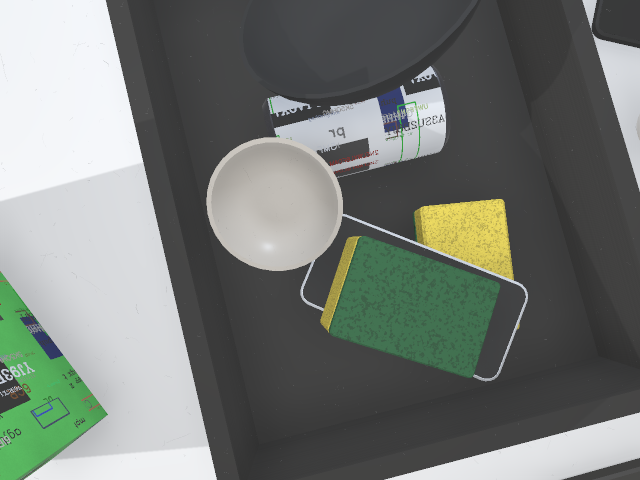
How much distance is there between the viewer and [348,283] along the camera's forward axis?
0.251m

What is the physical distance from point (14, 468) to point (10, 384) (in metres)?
0.058

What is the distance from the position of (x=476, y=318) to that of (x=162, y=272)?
236 mm

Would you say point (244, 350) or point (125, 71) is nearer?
point (125, 71)

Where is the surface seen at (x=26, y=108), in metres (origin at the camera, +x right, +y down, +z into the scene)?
(-0.239, -0.107, 0.352)

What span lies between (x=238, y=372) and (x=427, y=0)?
0.293m

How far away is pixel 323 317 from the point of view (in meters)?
0.277

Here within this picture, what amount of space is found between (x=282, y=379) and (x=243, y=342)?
0.042 meters

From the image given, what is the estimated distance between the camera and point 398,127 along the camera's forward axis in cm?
28.6

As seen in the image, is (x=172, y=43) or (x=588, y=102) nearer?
(x=588, y=102)

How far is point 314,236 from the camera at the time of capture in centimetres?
29.0

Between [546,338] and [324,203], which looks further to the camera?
[546,338]

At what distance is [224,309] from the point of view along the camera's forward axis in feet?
1.088

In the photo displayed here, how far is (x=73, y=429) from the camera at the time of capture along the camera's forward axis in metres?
0.295

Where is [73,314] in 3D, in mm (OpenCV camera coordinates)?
(-195, 59, 342)

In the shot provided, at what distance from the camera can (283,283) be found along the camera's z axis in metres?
0.341

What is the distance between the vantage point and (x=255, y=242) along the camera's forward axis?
0.964 feet
